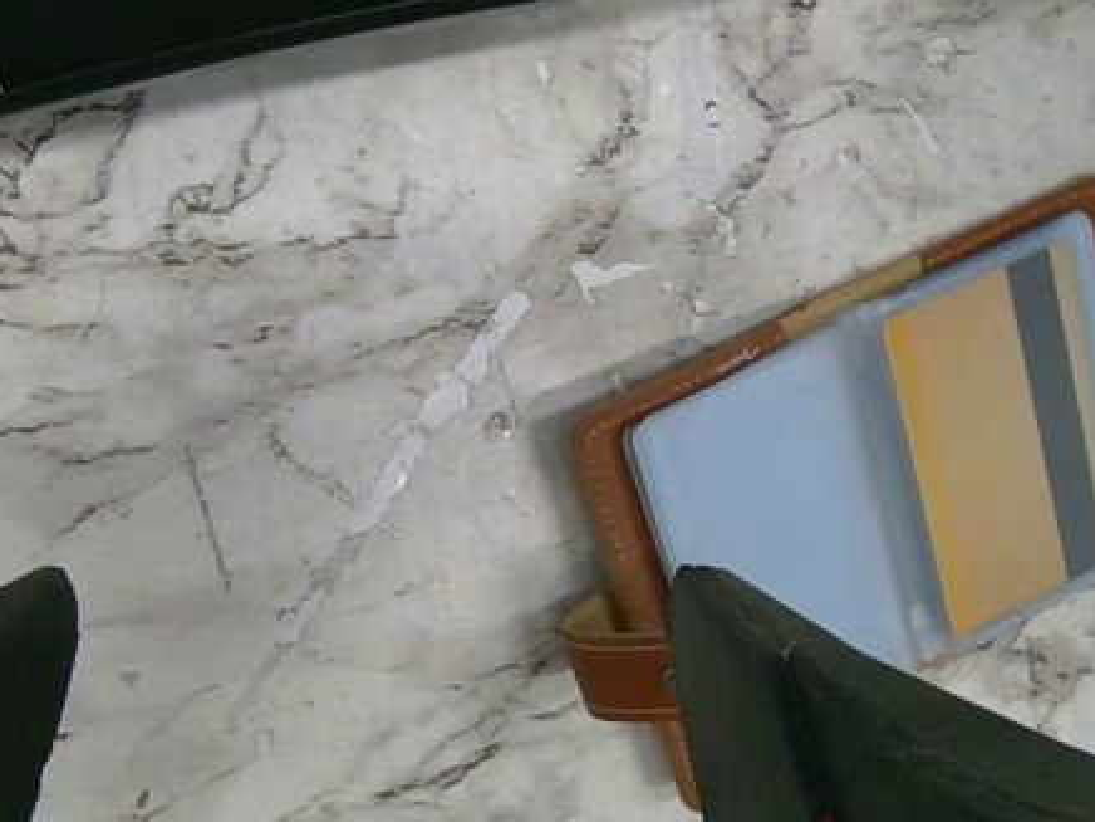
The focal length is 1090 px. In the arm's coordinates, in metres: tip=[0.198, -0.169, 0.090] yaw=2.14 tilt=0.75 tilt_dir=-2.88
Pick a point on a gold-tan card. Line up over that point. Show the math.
Gold-tan card: at (970, 466)
Spot straight below the gripper: (279, 478)
Gap right in the picture ~ 0.166 m
Gap up in the picture ~ -0.003 m
Picture right, in the arm's axes = (cos(yaw), sin(yaw)) = (cos(2.14), sin(2.14)) = (-0.539, 0.842)
Picture up, in the arm's axes = (-sin(yaw), cos(yaw)) = (-0.842, -0.539)
Move = gap right * picture right + gap up * picture up = 0.166 * (-0.539, 0.842) + (-0.003) * (-0.842, -0.539) = (-0.087, 0.141) m
New position = tip + move = (0.198, -0.169) + (-0.087, 0.141) = (0.111, -0.028) m
Distance to move = sqrt((-0.087)**2 + 0.141**2) = 0.166 m
Lined up already (within 0.02 m)? 0.166 >= 0.02, so no
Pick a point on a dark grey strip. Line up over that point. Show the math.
Dark grey strip: at (1058, 393)
Spot straight below the gripper: (279, 478)
Gap right in the picture ~ 0.189 m
Gap up in the picture ~ 0.014 m
Picture right, in the arm's axes = (cos(yaw), sin(yaw)) = (cos(2.14), sin(2.14)) = (-0.539, 0.842)
Picture up, in the arm's axes = (-sin(yaw), cos(yaw)) = (-0.842, -0.539)
Move = gap right * picture right + gap up * picture up = 0.189 * (-0.539, 0.842) + 0.014 * (-0.842, -0.539) = (-0.114, 0.152) m
New position = tip + move = (0.198, -0.169) + (-0.114, 0.152) = (0.084, -0.017) m
Distance to move = sqrt((-0.114)**2 + 0.152**2) = 0.190 m
Lined up already (within 0.02 m)? 0.190 >= 0.02, so no
